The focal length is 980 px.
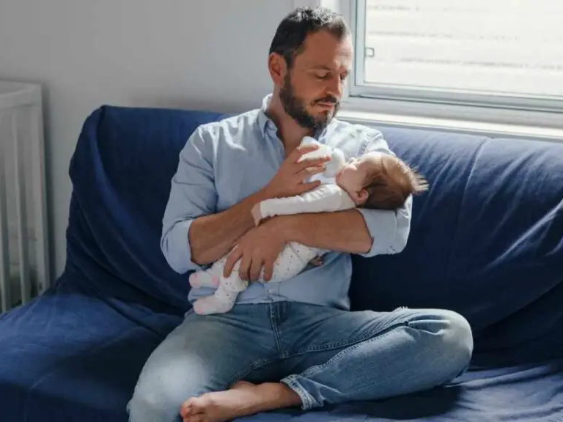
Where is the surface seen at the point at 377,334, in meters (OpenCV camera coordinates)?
(0.21, 0.27, 2.11)

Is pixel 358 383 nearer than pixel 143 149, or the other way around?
pixel 358 383

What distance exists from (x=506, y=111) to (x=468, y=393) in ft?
3.01

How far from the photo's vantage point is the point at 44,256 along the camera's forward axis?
313 cm

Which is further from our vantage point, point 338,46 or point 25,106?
point 25,106

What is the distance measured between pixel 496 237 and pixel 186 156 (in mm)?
741

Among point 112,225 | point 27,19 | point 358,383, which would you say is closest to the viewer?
point 358,383

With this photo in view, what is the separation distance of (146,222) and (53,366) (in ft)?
1.70

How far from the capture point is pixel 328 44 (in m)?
2.16

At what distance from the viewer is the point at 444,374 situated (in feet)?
6.72

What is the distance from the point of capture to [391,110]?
2.81 meters

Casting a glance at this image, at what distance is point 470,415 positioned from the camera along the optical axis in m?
1.96

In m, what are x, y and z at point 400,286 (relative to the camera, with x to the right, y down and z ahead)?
(0.29, 0.18, 2.35)

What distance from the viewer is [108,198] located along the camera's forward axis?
2631mm

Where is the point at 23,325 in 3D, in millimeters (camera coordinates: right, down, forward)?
(-639, 285, 2443)

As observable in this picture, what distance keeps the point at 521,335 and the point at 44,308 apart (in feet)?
3.97

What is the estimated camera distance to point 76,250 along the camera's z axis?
106 inches

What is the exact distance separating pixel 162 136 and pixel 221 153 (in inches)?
17.5

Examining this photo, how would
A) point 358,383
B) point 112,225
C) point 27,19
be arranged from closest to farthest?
point 358,383 → point 112,225 → point 27,19

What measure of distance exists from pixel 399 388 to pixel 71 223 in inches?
44.3

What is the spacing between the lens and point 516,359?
7.24 feet

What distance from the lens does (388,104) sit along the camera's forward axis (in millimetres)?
2815

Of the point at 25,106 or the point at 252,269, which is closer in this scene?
the point at 252,269
